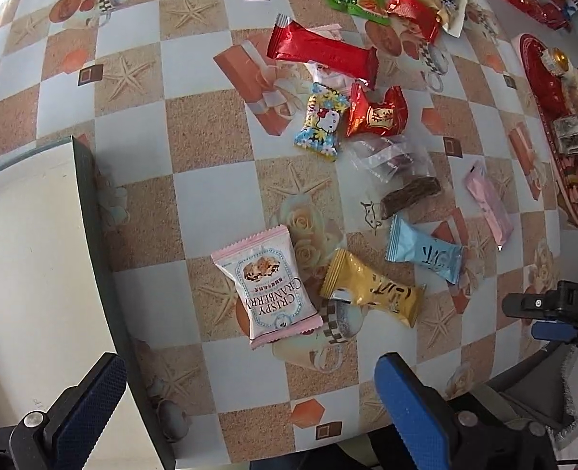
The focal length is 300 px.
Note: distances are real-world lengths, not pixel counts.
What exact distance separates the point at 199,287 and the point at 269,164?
11.0 centimetres

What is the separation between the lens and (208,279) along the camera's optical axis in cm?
21.8

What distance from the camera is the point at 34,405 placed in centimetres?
16.8

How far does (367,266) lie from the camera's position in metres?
0.236

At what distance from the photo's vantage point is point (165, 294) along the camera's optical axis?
8.29 inches

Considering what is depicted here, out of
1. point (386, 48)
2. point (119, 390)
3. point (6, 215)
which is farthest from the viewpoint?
point (386, 48)

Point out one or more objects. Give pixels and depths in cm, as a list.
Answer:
- light blue packet (424, 253): 23.9 cm
- red bar (321, 54): 20.4 cm
- white cranberry packet (273, 284): 21.0 cm
- shallow white tray (12, 299): 17.0 cm
- gold packet (370, 287): 23.1 cm

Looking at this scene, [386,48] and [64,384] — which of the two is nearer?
[64,384]

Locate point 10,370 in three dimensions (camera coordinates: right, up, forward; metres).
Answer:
(-0.262, -0.120, 0.163)

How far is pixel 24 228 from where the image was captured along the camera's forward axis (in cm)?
17.7

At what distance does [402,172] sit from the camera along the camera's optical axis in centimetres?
23.3

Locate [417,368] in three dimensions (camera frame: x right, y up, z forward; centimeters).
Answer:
(13.2, -12.7, 25.5)

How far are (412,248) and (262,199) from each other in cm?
13.1

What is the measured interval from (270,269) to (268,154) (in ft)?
0.298

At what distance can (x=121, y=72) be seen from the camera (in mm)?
204

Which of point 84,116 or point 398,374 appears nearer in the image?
point 398,374

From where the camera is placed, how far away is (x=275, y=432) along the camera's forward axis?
22.4cm

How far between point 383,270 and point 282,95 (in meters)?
0.172
